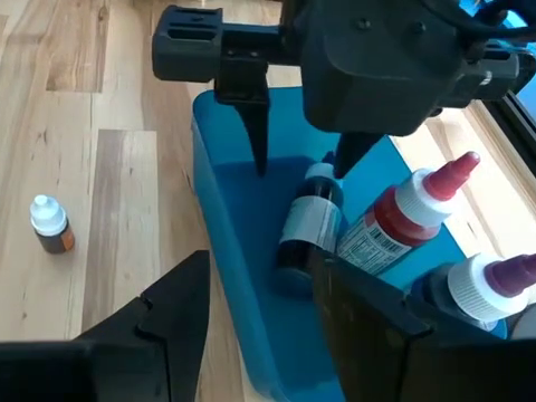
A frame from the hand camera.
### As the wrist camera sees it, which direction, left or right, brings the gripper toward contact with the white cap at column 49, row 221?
Left

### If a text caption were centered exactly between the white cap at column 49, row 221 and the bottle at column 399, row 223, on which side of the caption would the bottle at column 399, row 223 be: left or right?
Right

